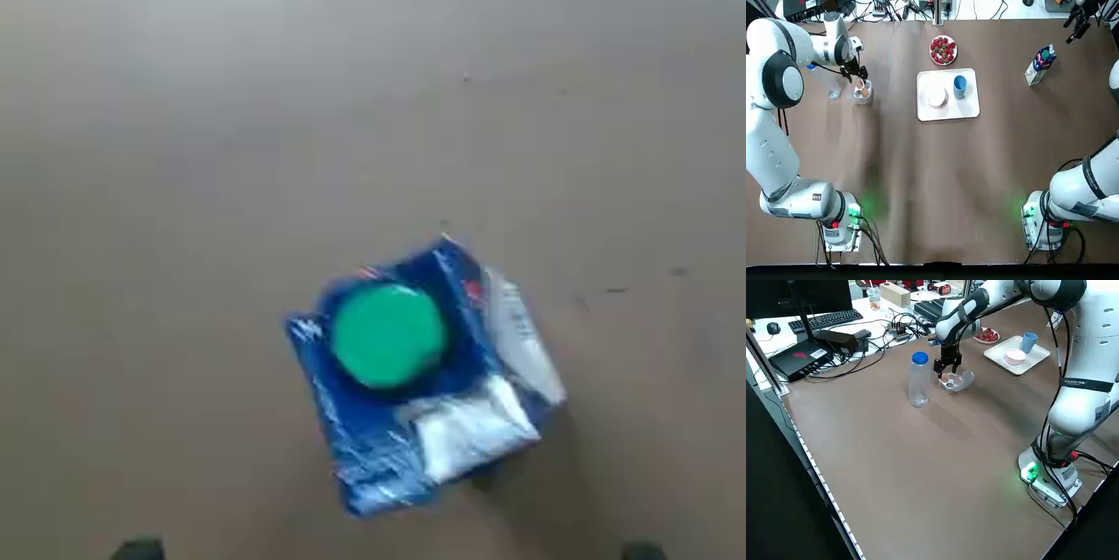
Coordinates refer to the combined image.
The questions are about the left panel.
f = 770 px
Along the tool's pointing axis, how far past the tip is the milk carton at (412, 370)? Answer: 0.089 m.
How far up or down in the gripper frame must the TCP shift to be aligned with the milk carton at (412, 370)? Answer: Up: 0.017 m.
